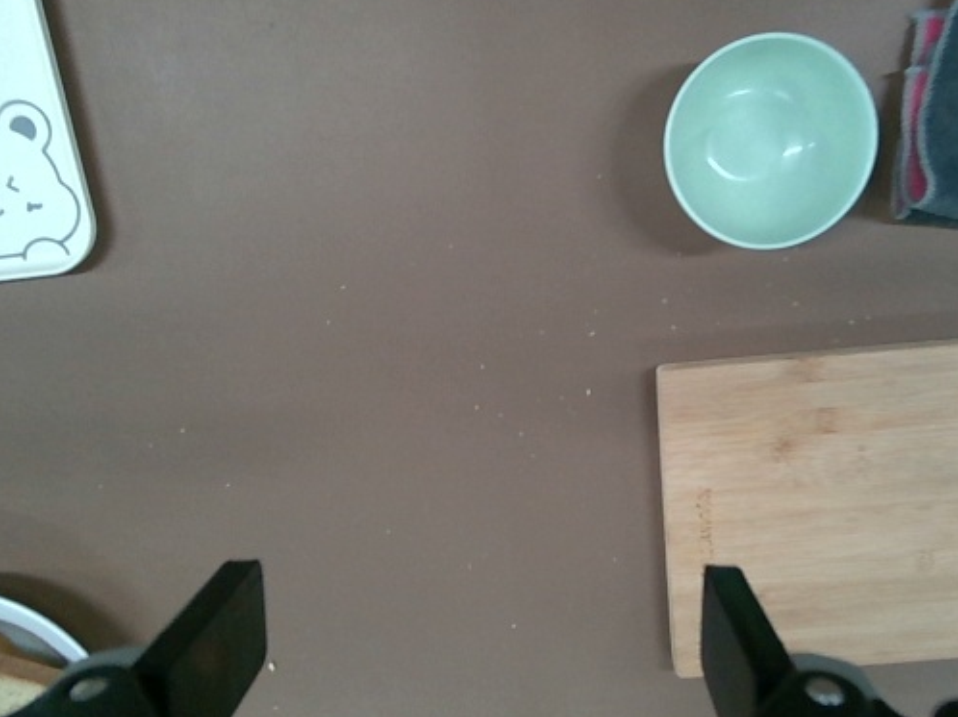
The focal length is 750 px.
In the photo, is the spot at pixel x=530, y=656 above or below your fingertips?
Below
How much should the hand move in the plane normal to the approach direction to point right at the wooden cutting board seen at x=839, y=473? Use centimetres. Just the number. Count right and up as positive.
(+21.7, -8.8)
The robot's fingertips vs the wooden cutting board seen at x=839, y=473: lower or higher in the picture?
Lower
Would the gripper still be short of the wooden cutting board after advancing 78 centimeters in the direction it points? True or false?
False
